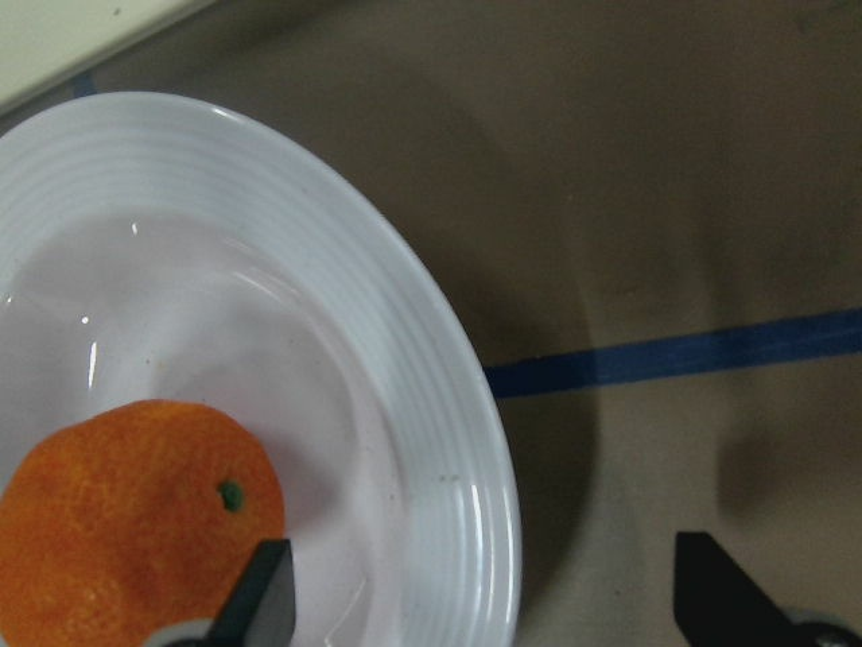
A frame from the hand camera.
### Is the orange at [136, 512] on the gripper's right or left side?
Left

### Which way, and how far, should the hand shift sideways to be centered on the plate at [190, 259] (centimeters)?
8.3 cm to the left

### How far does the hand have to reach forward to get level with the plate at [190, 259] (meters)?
0.031 m

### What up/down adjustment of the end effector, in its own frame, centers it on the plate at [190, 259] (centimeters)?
7.3 cm up

